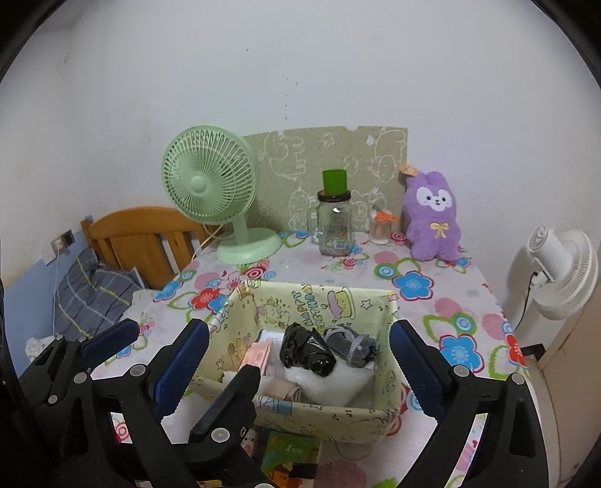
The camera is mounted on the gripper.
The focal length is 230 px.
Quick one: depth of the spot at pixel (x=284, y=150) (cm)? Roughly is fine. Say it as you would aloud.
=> fifty-six centimetres
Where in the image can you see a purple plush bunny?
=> (x=432, y=216)
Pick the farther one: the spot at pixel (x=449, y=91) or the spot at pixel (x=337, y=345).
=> the spot at pixel (x=449, y=91)
